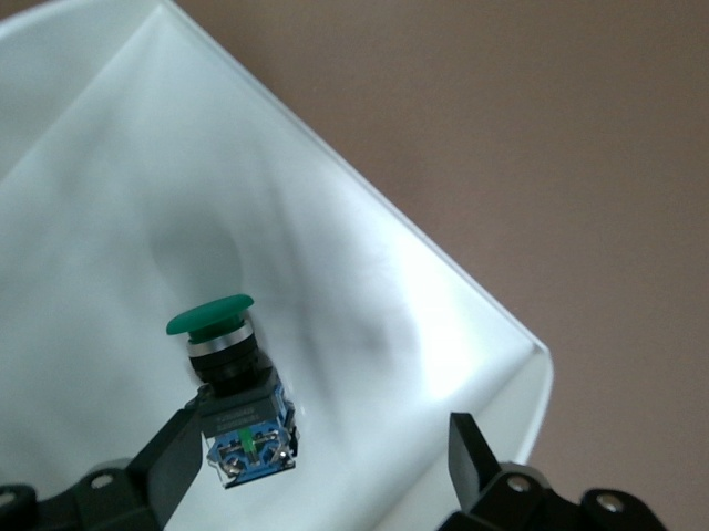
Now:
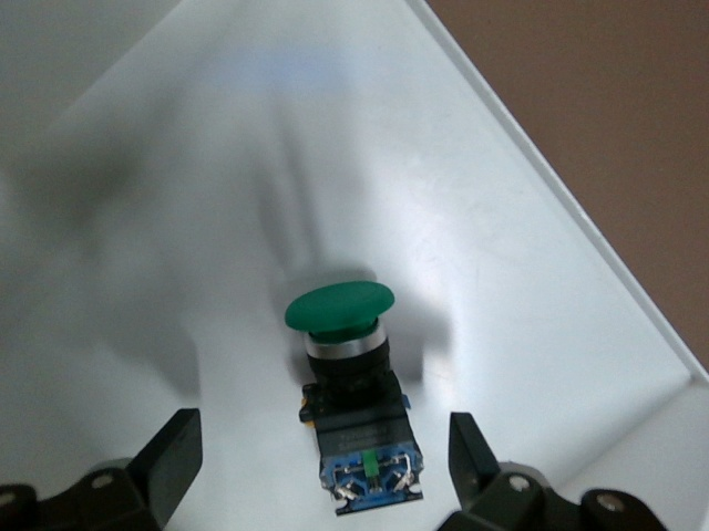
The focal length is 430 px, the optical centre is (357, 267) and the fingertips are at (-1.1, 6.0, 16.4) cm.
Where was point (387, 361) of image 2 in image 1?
[254, 352]
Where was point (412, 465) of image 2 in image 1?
[282, 439]
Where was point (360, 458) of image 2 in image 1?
[237, 437]
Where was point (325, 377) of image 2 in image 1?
[200, 372]
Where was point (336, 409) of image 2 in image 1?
[214, 397]
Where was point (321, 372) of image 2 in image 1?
[198, 367]
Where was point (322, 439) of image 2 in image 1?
[203, 423]
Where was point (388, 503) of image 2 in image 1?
[266, 474]
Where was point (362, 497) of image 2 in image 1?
[245, 471]
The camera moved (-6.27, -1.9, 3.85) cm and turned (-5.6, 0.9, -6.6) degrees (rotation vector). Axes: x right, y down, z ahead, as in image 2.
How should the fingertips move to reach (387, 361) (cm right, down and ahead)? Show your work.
Same point in image 1: (254, 352)
Lens distortion: small
Without the rotation = (254, 352) rotated by (5.6, -0.9, 6.6) degrees = (242, 297)
Shift in x = 242 − 387 = -145 px
Pixels from centre = 242 − 357 = -115 px
Depth = (focal length × move right − pixels from centre × move ahead) ÷ shift = (430 × (-6.27) − (-115) × 3.85) ÷ (-145) = (-2696.1 − (-442.75)) ÷ (-145) = -2253.35 ÷ (-145) = 15.5 cm
Right of the camera = (x − centre x) × depth ÷ focal length = (387 − 357) × 15.5 ÷ 430 = 1.1 cm
Down from the camera = (y − centre y) × depth ÷ focal length = (361 − 267) × 15.5 ÷ 430 = 3.4 cm
From the fingertips = (right, down, depth) − fingertips = (1.1, 3.4, 15.5) − (-1.1, 6.0, 16.4) = (2.2, -2.6, -0.9) cm
If I closed now, would that point be between the fingertips? no
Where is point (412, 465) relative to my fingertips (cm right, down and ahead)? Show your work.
Same point in image 1: (282, 439)
Lens distortion: small
Without the rotation = (282, 439) rotated by (5.6, -0.9, 6.6) degrees = (261, 383)
Shift in x = 261 − 412 = -151 px
Pixels from centre = 261 − 357 = -96 px
Depth = (focal length × move right − pixels from centre × move ahead) ÷ shift = (430 × (-6.27) − (-96) × 3.85) ÷ (-151) = (-2696.1 − (-369.6)) ÷ (-151) = -2326.5 ÷ (-151) = 15.4 cm
Right of the camera = (x − centre x) × depth ÷ focal length = (412 − 357) × 15.4 ÷ 430 = 2.0 cm
Down from the camera = (y − centre y) × depth ÷ focal length = (465 − 267) × 15.4 ÷ 430 = 7.1 cm
From the fingertips = (right, down, depth) − fingertips = (2.0, 7.1, 15.4) − (-1.1, 6.0, 16.4) = (3.1, 1.1, -1.0) cm
If I closed now, would that point be between the fingertips? maybe
